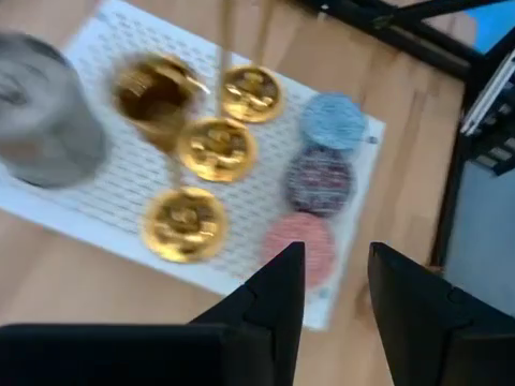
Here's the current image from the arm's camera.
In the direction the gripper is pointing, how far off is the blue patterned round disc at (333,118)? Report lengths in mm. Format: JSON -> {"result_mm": 240}
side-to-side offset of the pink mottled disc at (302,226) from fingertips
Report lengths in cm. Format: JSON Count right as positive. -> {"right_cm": -1.2}
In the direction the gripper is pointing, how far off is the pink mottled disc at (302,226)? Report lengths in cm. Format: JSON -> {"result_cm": 16.5}
